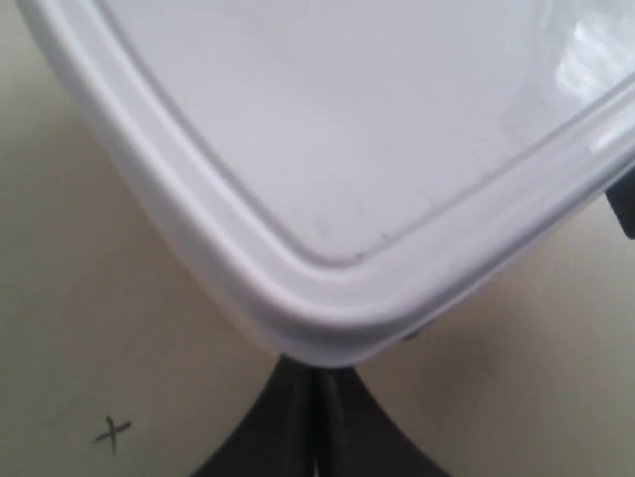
How far should the fingers shift up or down, in the wrist frame, to be in line with the small pen-drawn cross near (113, 432)? [centimetres] Reply in plain English.
Answer:
2.7 centimeters down in the wrist view.
Approach-axis distance from fingertips to the small pen-drawn cross near (113, 432), please. [centimetres] Reply in plain English.
Answer:
Close to 1.9 centimeters.
Which side of the fingers is the small pen-drawn cross near (113, 432) on, and how far over? [centimetres] Reply in plain English.
Answer:
About 5.4 centimeters left.
